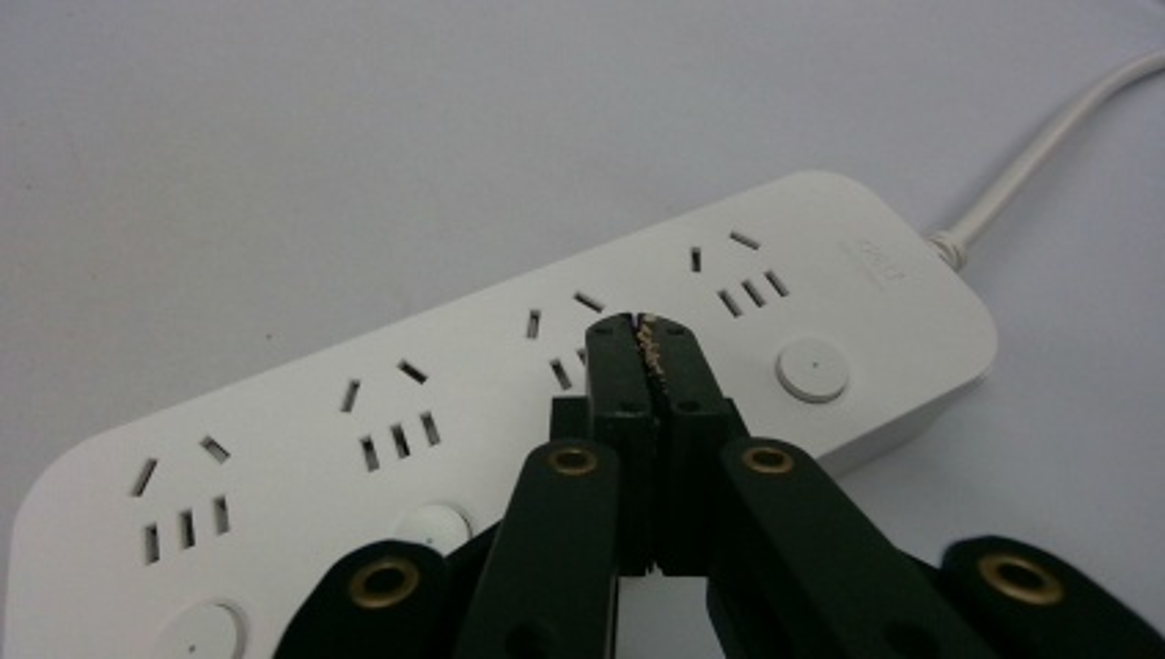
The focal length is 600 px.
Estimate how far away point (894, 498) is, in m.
0.139
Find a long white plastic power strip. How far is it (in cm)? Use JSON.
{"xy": [526, 413], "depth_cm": 12.0}
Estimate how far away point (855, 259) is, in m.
0.138
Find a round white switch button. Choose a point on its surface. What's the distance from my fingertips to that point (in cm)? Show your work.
Where the fingertips would meet: at (628, 375), depth ~ 11.2 cm
Round white switch button: at (809, 372), depth ~ 12.2 cm
Ahead = object depth - fingertip depth = 12.2 - 11.2 = 1.0 cm
Right of the fingertips ~ 3.8 cm
Down from the fingertips ~ 0.0 cm
Straight-line distance = sqrt(ahead**2 + right**2 + down**2) = sqrt(1.0**2 + 3.8**2 + 0.0**2) = 3.9 cm
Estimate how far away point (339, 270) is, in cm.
17.7
